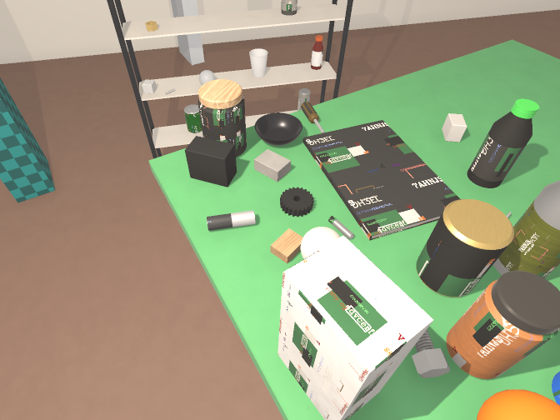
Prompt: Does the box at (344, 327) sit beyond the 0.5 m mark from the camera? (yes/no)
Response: No.

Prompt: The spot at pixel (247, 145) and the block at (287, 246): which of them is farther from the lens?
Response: The spot at pixel (247, 145).

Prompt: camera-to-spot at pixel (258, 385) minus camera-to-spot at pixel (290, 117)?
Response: ~0.488 m.

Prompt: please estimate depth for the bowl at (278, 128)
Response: ~0.707 m.

